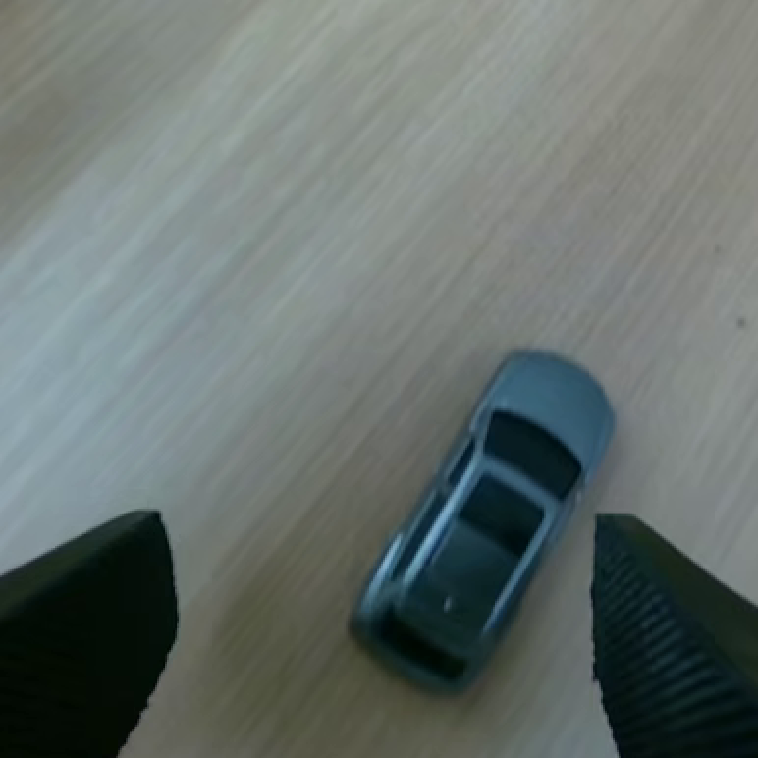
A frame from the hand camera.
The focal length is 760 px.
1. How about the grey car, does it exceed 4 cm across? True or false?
False.
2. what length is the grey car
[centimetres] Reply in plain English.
I'd guess 6.6 cm.
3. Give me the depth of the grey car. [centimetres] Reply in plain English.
About 13.4 cm from the camera.
